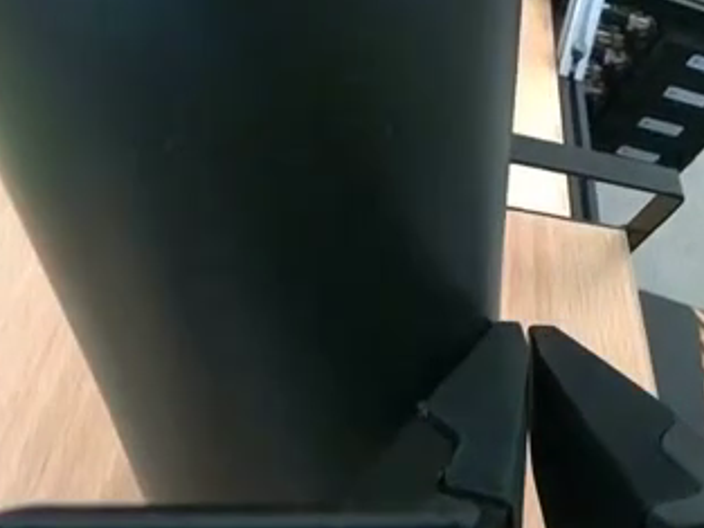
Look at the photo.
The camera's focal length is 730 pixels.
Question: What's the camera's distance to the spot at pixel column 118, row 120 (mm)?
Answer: Looks like 74 millimetres.

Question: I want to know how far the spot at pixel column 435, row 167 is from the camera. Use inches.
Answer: 3.3 inches or so.

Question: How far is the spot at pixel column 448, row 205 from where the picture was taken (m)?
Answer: I'd estimate 0.088 metres.

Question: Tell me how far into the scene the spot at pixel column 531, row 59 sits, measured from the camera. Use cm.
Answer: Approximately 51.2 centimetres.

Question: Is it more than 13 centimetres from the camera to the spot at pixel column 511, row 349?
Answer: no

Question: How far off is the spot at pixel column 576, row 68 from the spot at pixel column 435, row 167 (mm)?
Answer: Best guess: 474 millimetres.

